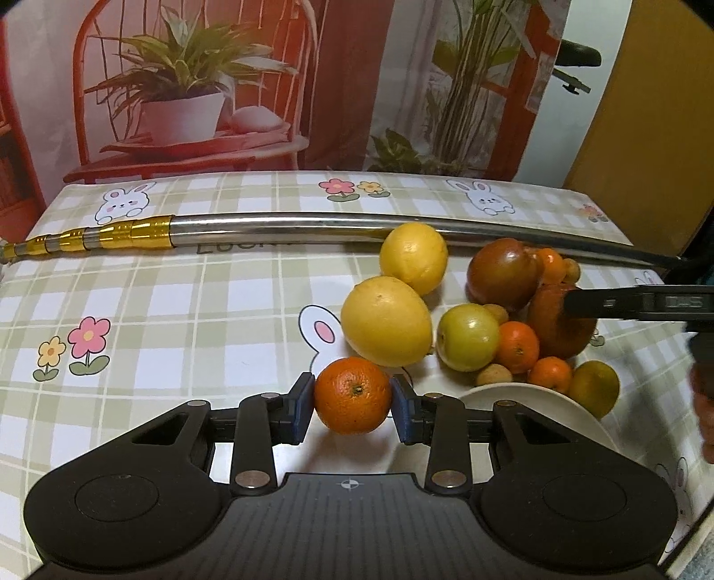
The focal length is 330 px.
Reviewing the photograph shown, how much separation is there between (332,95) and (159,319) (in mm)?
471

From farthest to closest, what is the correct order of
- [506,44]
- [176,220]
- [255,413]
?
[506,44] > [176,220] > [255,413]

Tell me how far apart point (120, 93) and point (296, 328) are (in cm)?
49.9

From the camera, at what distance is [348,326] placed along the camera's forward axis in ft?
0.67

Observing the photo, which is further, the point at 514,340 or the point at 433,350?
the point at 433,350

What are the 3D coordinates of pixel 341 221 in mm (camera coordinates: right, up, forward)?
(-9, 70, 286)

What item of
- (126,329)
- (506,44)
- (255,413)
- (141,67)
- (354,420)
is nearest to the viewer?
(255,413)

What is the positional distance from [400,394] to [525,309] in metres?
0.22

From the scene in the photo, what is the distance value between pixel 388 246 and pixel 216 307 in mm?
139

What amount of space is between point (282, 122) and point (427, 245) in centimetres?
41.6

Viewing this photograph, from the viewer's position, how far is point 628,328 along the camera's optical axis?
0.29 meters

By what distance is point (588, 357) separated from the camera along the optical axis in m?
0.26

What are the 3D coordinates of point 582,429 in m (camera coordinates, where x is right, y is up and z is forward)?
(0.167, -0.092, 0.186)

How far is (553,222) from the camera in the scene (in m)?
0.41

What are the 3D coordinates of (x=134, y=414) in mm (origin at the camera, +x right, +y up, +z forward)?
(-140, -73, 174)

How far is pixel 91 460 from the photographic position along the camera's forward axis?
53mm

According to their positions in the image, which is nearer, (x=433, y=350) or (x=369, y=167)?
(x=433, y=350)

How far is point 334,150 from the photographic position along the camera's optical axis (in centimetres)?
58.3

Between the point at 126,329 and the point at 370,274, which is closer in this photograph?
the point at 126,329

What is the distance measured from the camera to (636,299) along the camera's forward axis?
0.13 metres

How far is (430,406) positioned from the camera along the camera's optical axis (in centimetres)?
10.7

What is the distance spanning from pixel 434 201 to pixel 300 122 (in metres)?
0.30

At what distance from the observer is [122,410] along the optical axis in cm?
17.4
